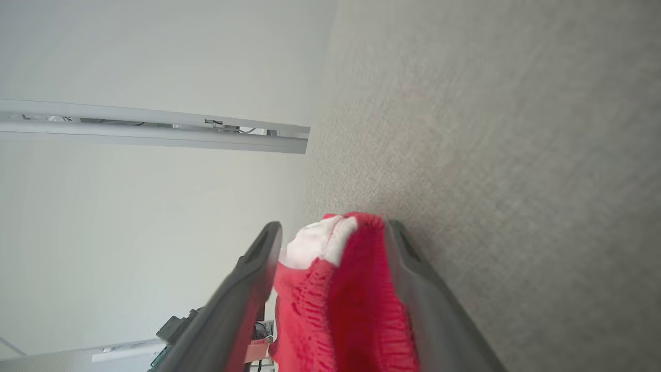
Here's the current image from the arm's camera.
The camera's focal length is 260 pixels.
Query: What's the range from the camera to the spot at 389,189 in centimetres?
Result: 13.6 cm
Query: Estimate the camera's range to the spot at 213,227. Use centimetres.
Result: 73.1 cm
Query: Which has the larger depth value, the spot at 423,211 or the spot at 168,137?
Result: the spot at 168,137
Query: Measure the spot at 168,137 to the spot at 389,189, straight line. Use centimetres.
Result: 58.1 cm
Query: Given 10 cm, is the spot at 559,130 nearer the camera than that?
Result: yep
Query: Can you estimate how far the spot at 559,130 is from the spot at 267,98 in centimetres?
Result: 55.8 cm
